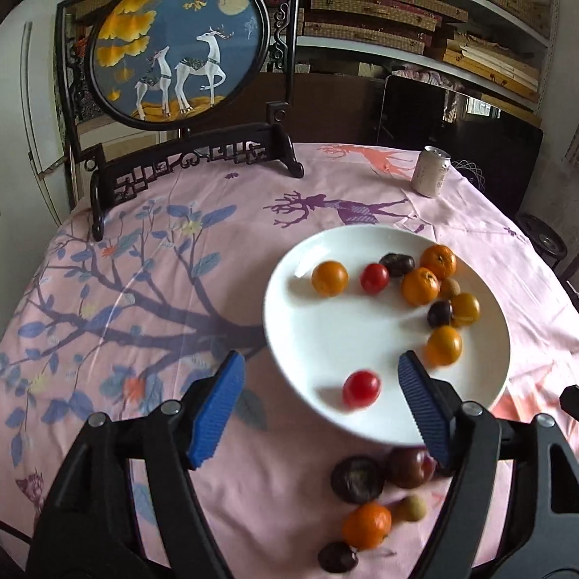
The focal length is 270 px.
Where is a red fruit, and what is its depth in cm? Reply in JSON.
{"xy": [361, 389], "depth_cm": 19.4}
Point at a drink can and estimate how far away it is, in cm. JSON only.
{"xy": [430, 172], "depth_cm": 45.2}
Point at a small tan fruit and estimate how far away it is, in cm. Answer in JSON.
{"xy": [413, 508], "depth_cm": 14.0}
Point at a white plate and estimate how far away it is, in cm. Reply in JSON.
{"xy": [320, 343], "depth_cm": 25.0}
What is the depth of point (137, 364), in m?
0.21
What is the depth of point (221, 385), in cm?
9.1
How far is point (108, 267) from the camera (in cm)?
29.4
